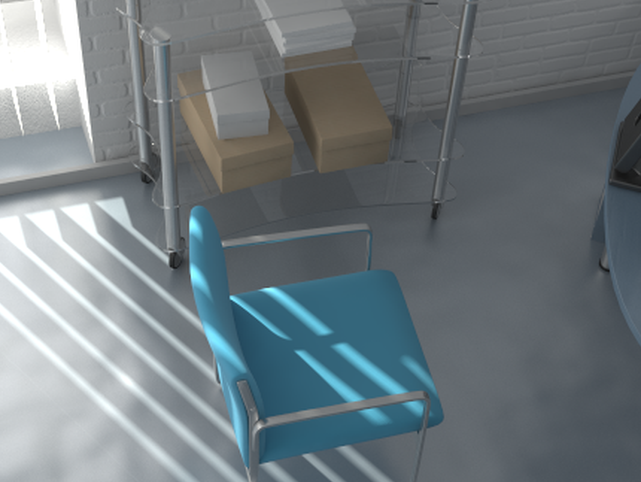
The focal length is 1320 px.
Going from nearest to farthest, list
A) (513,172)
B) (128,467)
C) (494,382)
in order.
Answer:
1. (128,467)
2. (494,382)
3. (513,172)

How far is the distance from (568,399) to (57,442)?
1370mm

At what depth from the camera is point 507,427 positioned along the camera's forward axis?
3.54 m

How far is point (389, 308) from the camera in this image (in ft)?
10.8

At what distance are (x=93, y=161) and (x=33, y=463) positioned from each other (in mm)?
1070

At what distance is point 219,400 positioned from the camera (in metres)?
3.56

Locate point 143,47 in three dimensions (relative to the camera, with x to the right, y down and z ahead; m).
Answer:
(-0.47, -0.51, 3.69)

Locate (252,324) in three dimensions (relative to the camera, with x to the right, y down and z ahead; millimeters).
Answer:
(-163, 203, 3238)

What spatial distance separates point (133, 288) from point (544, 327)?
3.85 ft

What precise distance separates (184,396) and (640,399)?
4.13 feet

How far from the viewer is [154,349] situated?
366cm

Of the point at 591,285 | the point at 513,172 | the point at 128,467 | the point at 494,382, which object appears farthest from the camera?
the point at 513,172

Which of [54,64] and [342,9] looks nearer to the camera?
[342,9]

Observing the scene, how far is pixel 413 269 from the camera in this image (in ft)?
12.8

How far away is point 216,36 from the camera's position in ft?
11.5

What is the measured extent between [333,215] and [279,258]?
0.24m

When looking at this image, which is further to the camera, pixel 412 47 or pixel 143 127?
pixel 143 127

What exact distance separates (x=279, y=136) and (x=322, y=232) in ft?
1.56

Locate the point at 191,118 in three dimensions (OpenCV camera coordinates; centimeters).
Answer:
(-35, -33, 375)

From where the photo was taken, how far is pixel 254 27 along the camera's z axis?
354 cm

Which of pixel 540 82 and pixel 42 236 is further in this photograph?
pixel 540 82

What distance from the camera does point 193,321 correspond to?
3731 mm

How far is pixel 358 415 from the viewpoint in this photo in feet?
10.0
